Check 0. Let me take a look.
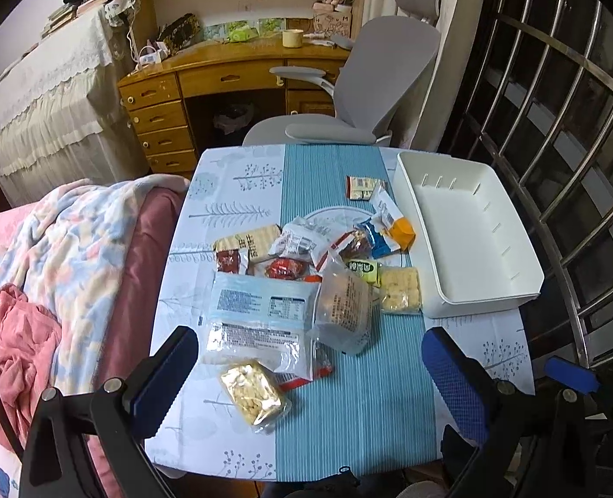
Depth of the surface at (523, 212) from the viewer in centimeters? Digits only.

49.7

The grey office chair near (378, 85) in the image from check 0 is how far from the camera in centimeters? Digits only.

68.7

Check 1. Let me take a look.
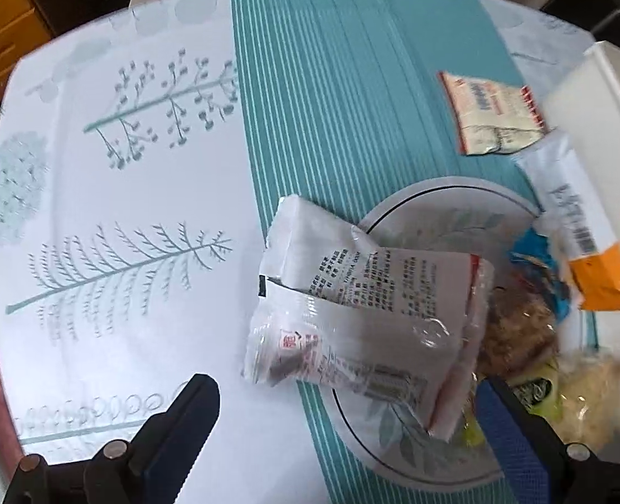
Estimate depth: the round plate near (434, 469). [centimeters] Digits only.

16.9

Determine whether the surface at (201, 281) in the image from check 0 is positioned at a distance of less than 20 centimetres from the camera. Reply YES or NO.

NO.

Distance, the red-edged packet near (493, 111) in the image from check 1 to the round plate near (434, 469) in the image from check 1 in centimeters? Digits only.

24.1

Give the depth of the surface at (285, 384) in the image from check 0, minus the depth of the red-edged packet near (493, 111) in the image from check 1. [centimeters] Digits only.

13.4

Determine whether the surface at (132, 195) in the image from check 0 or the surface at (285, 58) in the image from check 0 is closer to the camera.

surface at (132, 195) in the image from check 0

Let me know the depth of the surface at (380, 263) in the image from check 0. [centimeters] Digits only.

42.7

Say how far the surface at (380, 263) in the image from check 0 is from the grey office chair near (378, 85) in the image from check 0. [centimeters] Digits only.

59.3

